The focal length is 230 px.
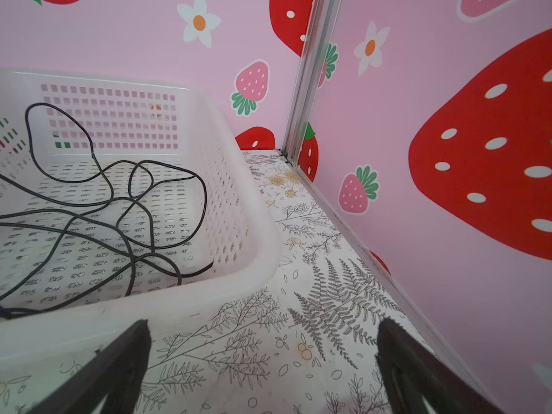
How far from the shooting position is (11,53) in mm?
281

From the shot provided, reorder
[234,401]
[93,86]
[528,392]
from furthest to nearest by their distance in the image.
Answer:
[93,86] → [528,392] → [234,401]

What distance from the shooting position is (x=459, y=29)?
9.37 inches

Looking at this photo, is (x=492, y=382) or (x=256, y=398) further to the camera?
(x=492, y=382)

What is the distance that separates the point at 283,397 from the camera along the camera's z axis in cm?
17.7

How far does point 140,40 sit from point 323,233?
1.235 ft

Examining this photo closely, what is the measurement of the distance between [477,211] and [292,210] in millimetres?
206

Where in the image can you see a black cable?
(105, 211)

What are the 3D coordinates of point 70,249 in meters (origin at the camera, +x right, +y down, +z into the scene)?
(-0.200, 0.039, 0.215)

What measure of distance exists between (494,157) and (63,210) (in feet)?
1.423

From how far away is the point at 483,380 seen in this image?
25.5 cm

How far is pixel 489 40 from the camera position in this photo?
8.67 inches

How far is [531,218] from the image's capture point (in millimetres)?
211

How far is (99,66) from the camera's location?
1.066 ft

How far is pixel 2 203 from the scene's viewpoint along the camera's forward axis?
225mm

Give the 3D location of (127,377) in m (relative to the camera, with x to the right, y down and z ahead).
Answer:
(-0.052, 0.056, 0.080)

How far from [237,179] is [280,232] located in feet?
0.447
